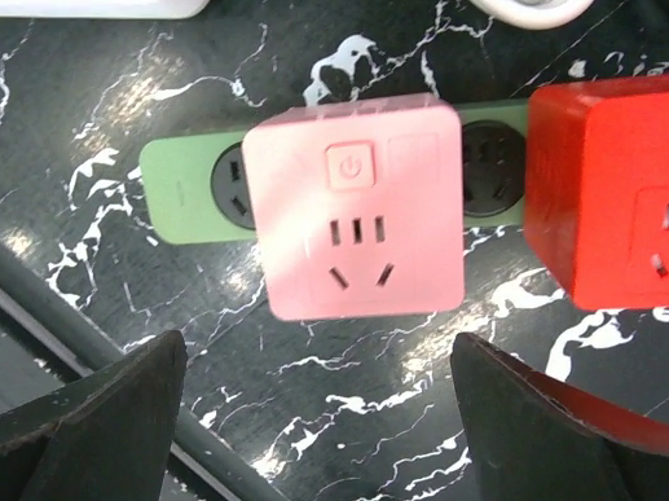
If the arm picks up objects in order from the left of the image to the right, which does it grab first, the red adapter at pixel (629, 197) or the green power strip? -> the green power strip
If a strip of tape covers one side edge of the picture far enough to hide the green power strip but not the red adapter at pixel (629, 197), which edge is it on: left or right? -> left
